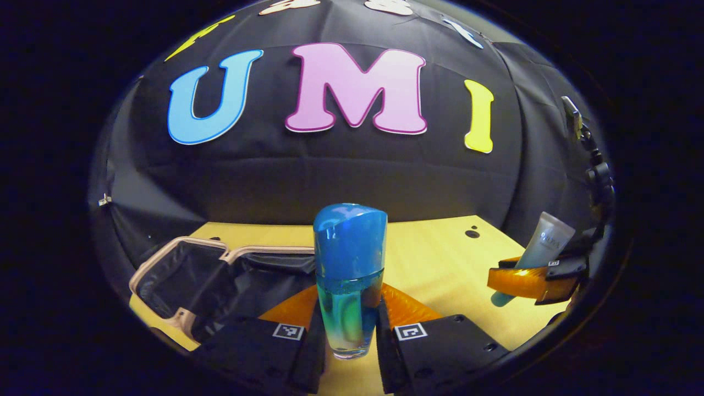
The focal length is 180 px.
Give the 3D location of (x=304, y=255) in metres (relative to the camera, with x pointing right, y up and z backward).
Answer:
(-0.111, -0.132, -0.360)

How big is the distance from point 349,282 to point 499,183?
31.18 inches

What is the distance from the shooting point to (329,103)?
364mm

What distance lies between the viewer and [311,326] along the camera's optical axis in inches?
2.73

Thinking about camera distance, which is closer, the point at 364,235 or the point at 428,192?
the point at 364,235

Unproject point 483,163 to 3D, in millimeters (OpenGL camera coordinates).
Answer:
(463, 159, -510)

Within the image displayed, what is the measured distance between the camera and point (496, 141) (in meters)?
0.48

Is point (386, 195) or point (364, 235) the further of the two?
point (386, 195)

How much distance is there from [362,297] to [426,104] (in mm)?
514

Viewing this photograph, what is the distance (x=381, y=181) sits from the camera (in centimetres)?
48.7

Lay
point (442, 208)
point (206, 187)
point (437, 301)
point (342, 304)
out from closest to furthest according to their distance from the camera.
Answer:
1. point (342, 304)
2. point (437, 301)
3. point (206, 187)
4. point (442, 208)

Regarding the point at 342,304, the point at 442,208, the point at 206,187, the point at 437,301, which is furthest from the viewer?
the point at 442,208

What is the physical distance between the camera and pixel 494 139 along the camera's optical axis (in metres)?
0.47

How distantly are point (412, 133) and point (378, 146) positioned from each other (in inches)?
4.10

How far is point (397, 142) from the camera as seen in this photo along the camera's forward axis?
43.3 centimetres

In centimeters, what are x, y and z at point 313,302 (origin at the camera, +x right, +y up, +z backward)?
(-2.8, -7.7, -9.9)

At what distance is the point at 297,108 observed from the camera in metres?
0.36

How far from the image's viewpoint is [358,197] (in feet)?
1.67

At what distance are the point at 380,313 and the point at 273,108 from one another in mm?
473

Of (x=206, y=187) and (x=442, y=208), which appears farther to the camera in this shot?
(x=442, y=208)

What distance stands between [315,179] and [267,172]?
5.24 inches

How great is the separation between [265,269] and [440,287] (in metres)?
0.38

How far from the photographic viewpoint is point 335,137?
41.0cm
